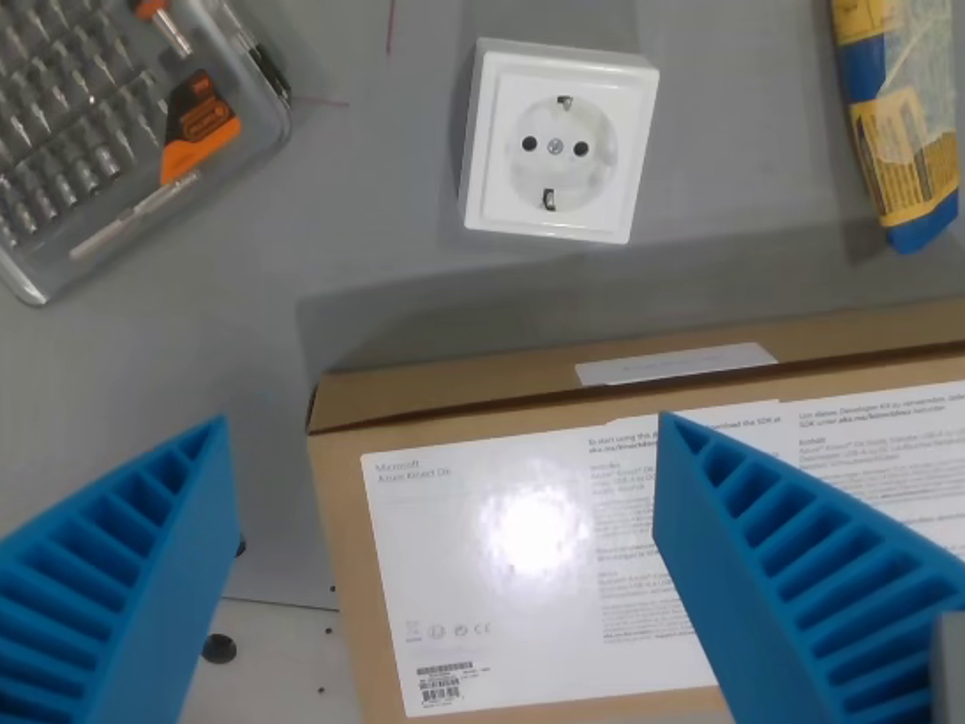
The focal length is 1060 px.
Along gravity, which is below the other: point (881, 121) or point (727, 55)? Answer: Point (727, 55) is lower.
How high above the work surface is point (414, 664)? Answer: Its height is 6.5 cm.
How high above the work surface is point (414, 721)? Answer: It's 6.5 cm up.
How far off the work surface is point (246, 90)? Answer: Its height is 1.8 cm.
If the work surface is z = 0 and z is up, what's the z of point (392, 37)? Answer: It's 0.0 cm up.
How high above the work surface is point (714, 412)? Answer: Its height is 6.3 cm.
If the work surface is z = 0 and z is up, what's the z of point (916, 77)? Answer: It's 3.2 cm up.
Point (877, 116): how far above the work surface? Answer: Its height is 2.7 cm.
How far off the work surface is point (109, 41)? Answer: It's 1.6 cm up.
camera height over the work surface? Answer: The camera is at 43.2 cm.
